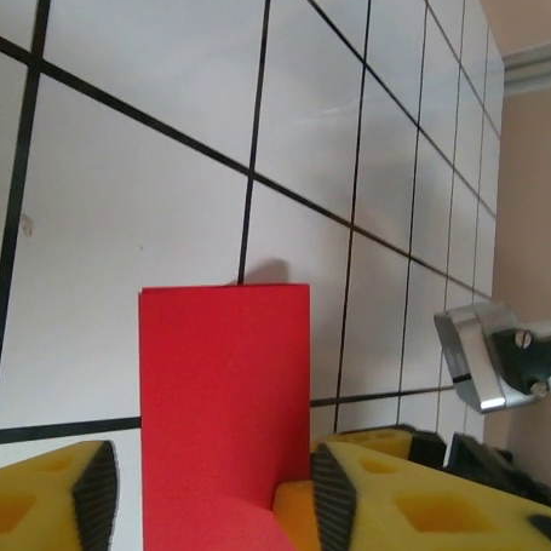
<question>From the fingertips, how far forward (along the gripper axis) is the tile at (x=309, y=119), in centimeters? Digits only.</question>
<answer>18.3</answer>
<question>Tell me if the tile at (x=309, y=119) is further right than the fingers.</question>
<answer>Yes.</answer>
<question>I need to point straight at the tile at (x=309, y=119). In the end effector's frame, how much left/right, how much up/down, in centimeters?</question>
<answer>right by 4.8; up by 4.2</answer>
